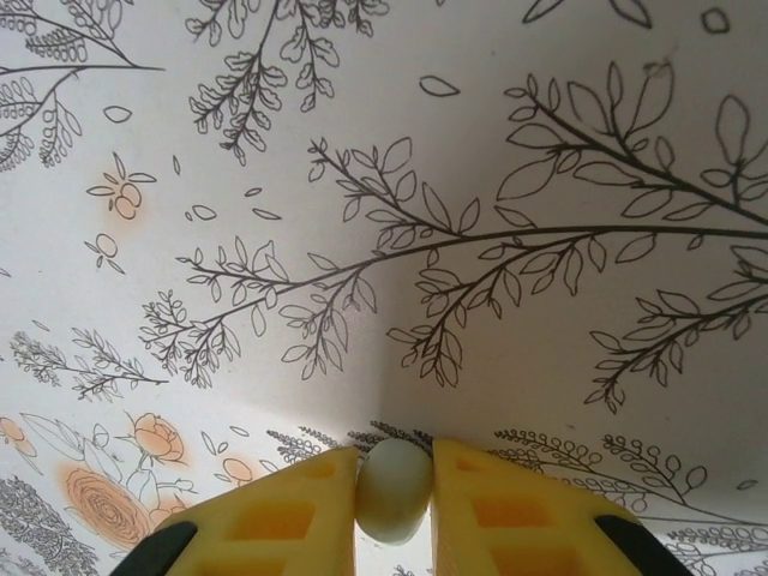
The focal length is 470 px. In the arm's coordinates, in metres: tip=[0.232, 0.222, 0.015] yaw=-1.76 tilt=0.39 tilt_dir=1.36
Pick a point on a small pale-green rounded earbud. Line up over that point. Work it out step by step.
Small pale-green rounded earbud: pixel (394, 495)
Where the gripper would land: (393, 466)
Gap right in the image ≈ 0.002 m
Gap up in the image ≈ -0.001 m
Image right, in the arm's axes = (cos(yaw), sin(yaw)) = (cos(-1.76), sin(-1.76)) = (-0.188, -0.982)
Image up, in the arm's axes = (-sin(yaw), cos(yaw)) = (0.982, -0.188)
Move = gap right × image right + gap up × image up = 0.002 × (-0.188, -0.982) + (-0.001) × (0.982, -0.188) = (-0.001, -0.002) m
New position = tip + move = (0.232, 0.222) + (-0.001, -0.002) = (0.231, 0.220) m
Length of the move = √((-0.001)² + (-0.002)²) = 0.002 m
Lined up before the move (within 0.02 m)? 0.002 < 0.02, so yes
